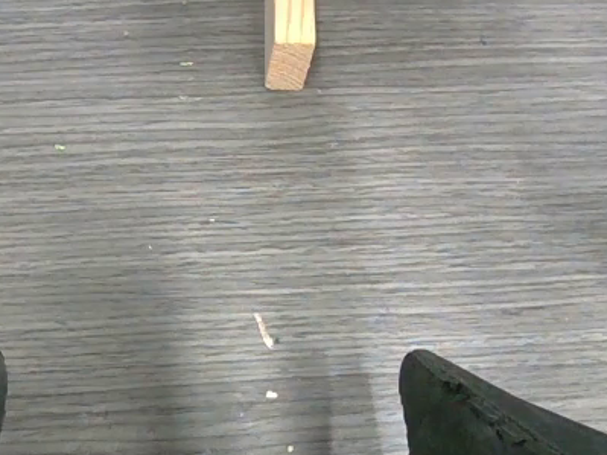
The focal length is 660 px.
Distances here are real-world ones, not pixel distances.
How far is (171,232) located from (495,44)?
0.418 ft

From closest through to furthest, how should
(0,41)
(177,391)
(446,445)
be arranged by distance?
1. (446,445)
2. (177,391)
3. (0,41)

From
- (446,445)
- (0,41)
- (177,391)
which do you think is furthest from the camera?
(0,41)

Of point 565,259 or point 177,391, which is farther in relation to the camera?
point 565,259

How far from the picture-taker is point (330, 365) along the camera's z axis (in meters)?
0.182

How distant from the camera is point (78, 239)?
18.5cm

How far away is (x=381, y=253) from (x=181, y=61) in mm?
88

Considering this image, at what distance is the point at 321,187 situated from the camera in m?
0.204

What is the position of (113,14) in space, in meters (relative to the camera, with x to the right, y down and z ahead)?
(-0.063, -0.070, 0.217)

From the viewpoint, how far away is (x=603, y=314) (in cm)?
20.2

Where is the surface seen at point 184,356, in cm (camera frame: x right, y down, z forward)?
(-3.3, 3.6, 17.6)

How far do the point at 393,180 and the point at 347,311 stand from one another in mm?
45

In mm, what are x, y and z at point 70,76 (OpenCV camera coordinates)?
(-74, -48, 205)

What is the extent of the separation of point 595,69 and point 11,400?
0.697 feet

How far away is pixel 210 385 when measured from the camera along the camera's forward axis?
0.174 m

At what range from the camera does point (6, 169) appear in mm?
189

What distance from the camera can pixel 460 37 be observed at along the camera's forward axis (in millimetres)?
235

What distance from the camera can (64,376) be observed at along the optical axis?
169mm

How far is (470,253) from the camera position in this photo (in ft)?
0.667

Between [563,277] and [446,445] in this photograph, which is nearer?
[446,445]

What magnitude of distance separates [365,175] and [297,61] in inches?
1.58

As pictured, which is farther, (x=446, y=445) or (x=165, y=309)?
(x=165, y=309)
